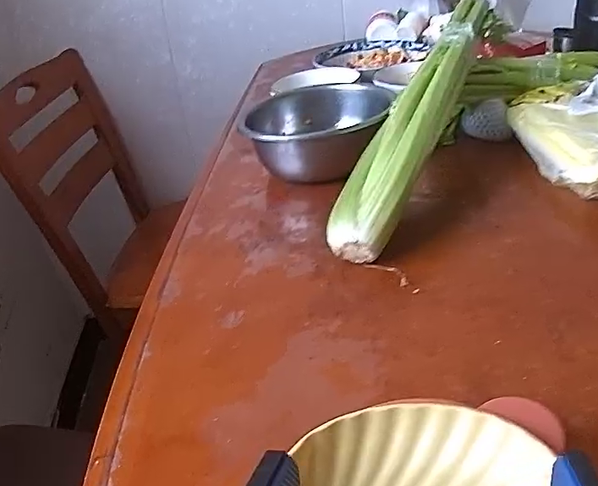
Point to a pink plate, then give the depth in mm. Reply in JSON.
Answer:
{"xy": [524, 416], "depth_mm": 222}

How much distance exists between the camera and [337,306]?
36.0 cm

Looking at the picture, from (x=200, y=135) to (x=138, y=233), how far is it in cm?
27.3

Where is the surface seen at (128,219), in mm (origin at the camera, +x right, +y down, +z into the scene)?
(-448, -71, 1306)

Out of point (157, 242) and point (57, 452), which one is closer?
point (57, 452)

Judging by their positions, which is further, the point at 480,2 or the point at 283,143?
the point at 480,2

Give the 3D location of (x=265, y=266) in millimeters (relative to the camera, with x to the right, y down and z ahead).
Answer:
(-28, 18, 421)

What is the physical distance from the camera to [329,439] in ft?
0.766

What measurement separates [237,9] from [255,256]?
844mm

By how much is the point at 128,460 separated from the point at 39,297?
3.657ft

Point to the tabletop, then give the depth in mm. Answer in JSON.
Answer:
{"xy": [520, 277], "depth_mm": 350}

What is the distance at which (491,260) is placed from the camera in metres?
0.372

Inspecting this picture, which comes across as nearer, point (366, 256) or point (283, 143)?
point (366, 256)

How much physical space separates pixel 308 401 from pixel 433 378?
0.075 meters

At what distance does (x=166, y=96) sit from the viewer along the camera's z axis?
1185 mm

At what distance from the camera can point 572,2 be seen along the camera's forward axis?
102.0 cm

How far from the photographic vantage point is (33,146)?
0.919 meters

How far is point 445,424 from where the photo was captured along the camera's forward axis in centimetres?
22.7

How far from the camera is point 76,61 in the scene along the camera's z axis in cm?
110.4
